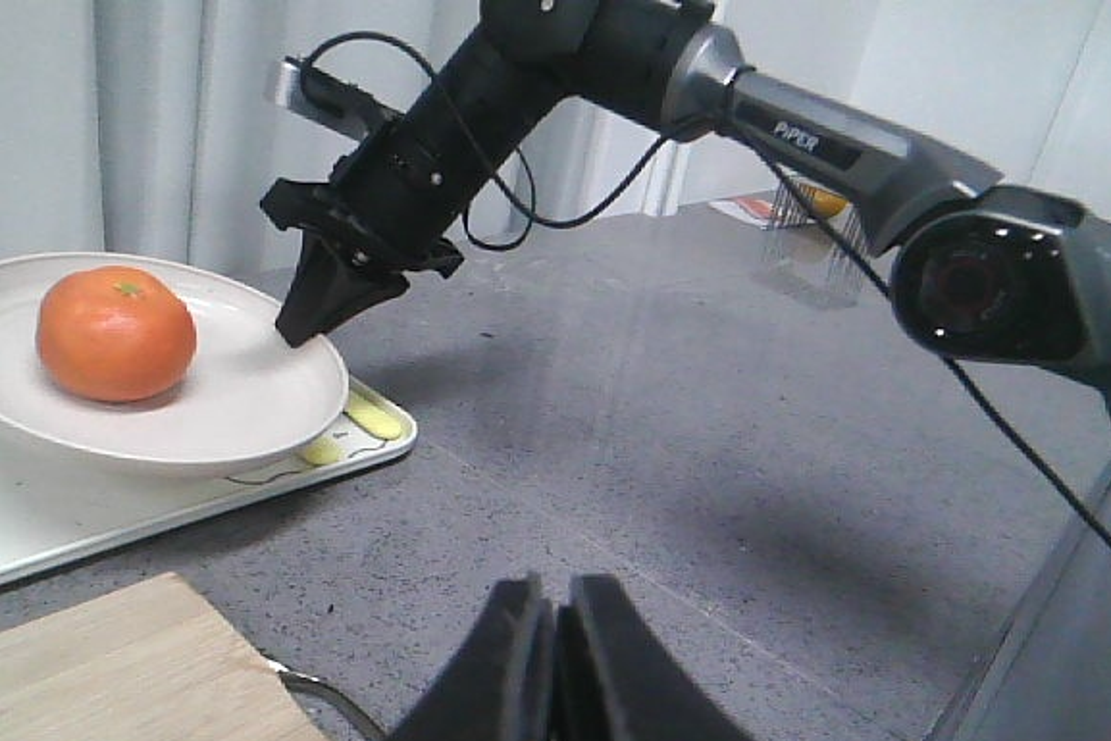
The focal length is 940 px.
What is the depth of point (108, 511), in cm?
48.4
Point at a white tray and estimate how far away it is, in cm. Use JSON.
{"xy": [20, 514], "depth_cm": 46.9}
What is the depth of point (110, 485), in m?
0.503
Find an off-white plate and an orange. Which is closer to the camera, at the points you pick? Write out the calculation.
Off-white plate: pixel (255, 395), depth ≈ 52.7 cm
Orange: pixel (114, 335), depth ≈ 45.2 cm
Compare the depths: 45.2 < 52.7
Answer: orange
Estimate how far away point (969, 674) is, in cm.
51.0
